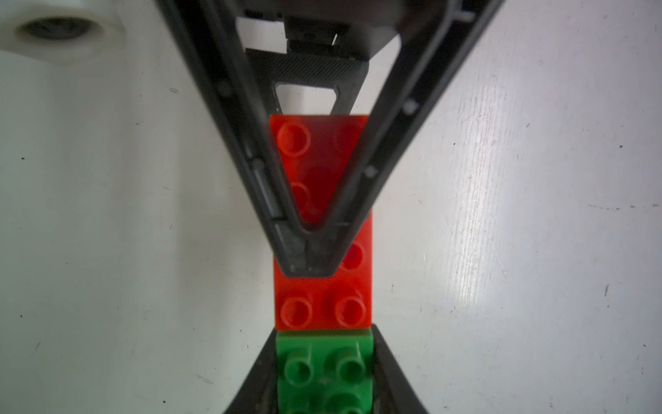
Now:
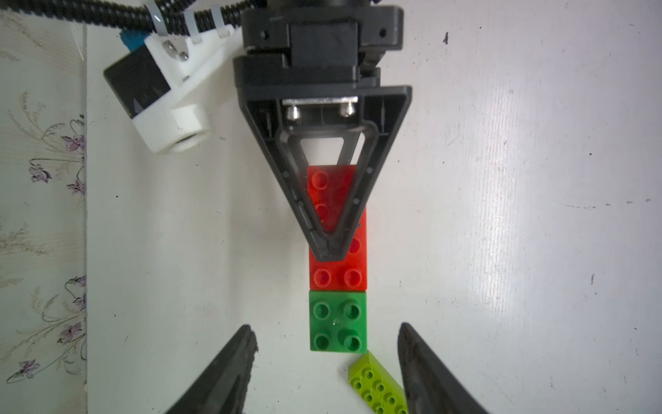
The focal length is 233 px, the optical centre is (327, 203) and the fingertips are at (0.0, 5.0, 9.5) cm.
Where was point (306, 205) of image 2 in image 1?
[270, 169]
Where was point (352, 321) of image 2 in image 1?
[351, 386]
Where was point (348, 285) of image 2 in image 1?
[341, 324]
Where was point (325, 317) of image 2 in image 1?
[305, 382]
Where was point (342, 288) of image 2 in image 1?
[332, 327]
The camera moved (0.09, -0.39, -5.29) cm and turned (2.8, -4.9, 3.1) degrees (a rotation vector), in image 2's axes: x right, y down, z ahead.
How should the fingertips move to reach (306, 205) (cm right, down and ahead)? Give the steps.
Same point in image 1: (270, 169)
Lens distortion: small, but non-square pixels can throw off triangulation
Depth: about 11.1 cm
Right of the camera = (x - centre x) * depth / focal length = (306 - 327) * 11.1 / 233 = -1.0 cm
Down from the camera = (y - centre y) * depth / focal length = (205 - 203) * 11.1 / 233 = 0.1 cm
From the fingertips = (right, down, depth) - fingertips = (-1.0, 0.1, 11.1) - (0.0, 5.0, 9.5) = (-1.0, -4.9, 1.6) cm
Would the fingertips close on that exact spot? no
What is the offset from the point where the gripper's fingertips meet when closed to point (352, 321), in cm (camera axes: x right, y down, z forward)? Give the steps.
Same point in image 1: (351, 386)
Lens distortion: small
Without the rotation = (351, 386) rotated by (-2.8, 4.9, -3.1) degrees = (384, 406)
Shift in y = 406 - 321 = 85 px
Pixels from centre = 406 - 203 = 203 px
Depth = (focal length * move down - pixels from centre * move ahead) / shift = (233 * (-0.39) - 203 * (-5.29)) / 85 = (-90.87 - (-1073.87)) / 85 = 983 / 85 = 11.6 cm
Right of the camera: about 1.2 cm
Down from the camera: about 5.4 cm
From the fingertips = (right, down, depth) - fingertips = (1.2, 5.4, 11.6) - (0.0, 5.0, 9.5) = (1.2, 0.4, 2.1) cm
Would the fingertips close on that exact spot? no
